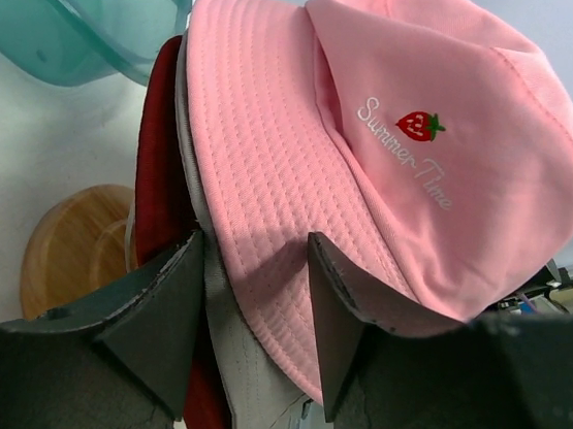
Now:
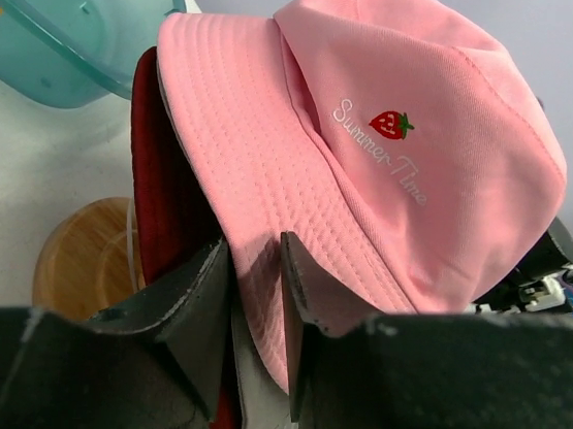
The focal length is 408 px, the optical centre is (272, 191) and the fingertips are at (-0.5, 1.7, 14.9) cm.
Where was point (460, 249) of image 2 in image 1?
[486, 254]
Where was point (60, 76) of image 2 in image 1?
[57, 51]
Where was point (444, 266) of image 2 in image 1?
[468, 271]
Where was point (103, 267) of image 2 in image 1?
[98, 258]
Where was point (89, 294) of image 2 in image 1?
[82, 285]
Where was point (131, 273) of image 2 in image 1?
[127, 266]
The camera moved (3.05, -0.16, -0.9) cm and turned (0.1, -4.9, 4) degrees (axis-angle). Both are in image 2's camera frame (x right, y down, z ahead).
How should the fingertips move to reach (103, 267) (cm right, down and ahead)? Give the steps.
Same point in image 1: (98, 258)
Lens distortion: small
With the camera's turn undone = (98, 258) rotated by (-0.1, 4.9, -4) degrees = (143, 267)
Parallax in x = 143 - 103 = 40 px
Pixels from centre = 143 - 272 = -129 px
Depth = (focal length * move right - pixels from centre * move ahead) / parallax = (408 * 3.05 - (-129) * (-0.9)) / 40 = (1244.4 - 116.1) / 40 = 1128.3 / 40 = 28.2 cm
Right of the camera = (x - centre x) * depth / focal length = (103 - 272) * 28.2 / 408 = -11.7 cm
Down from the camera = (y - centre y) * depth / focal length = (267 - 191) * 28.2 / 408 = 5.3 cm
Offset = (right, down, depth) - fingertips = (-11.7, 5.3, 28.2) - (-0.5, 1.7, 14.9) = (-11.2, 3.6, 13.3) cm
Would closing now pinch that exact spot? no
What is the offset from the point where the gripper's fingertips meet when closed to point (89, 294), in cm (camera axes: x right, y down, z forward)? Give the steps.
Same point in image 1: (82, 285)
Lens distortion: small
With the camera's turn undone = (82, 285) rotated by (-0.1, 4.9, -4) degrees = (130, 294)
Parallax in x = 130 - 89 = 41 px
Pixels from centre = 130 - 272 = -142 px
Depth = (focal length * move right - pixels from centre * move ahead) / parallax = (408 * 3.05 - (-142) * (-0.9)) / 41 = (1244.4 - 127.8) / 41 = 1116.6 / 41 = 27.2 cm
Right of the camera ≈ -12.3 cm
Down from the camera ≈ 6.9 cm
Offset = (right, down, depth) - fingertips = (-12.3, 6.9, 27.2) - (-0.5, 1.7, 14.9) = (-11.8, 5.2, 12.3) cm
Would closing now pinch that exact spot? no
